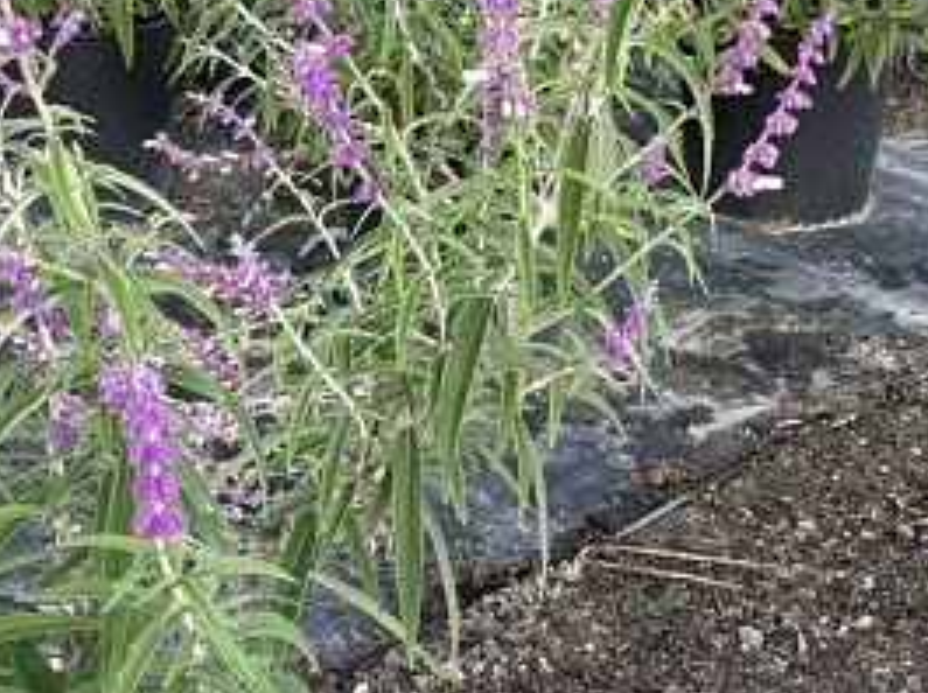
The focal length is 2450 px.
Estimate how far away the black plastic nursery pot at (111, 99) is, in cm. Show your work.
Opposite edges: (144, 19), (143, 177)
Physical span ≈ 25.6 cm
Span in the image = sqrt((144 - 143)^2 + (177 - 19)^2) = 158 px
Distance = focal length * physical span / span in the image = 2450 * 25.6 / 158 = 397.0 cm
